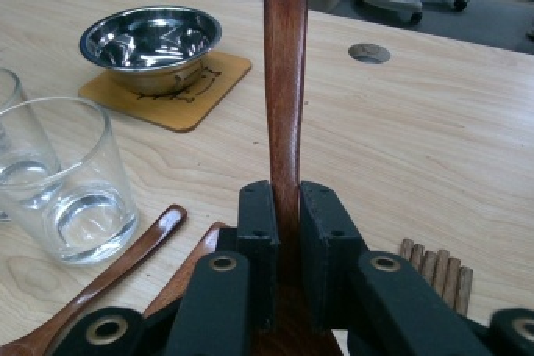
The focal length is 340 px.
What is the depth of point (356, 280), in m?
0.071
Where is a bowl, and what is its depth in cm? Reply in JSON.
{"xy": [149, 42], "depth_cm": 35.7}
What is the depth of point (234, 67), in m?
0.372
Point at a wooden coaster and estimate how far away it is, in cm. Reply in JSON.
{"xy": [177, 111], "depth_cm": 32.2}
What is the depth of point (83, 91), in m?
0.346
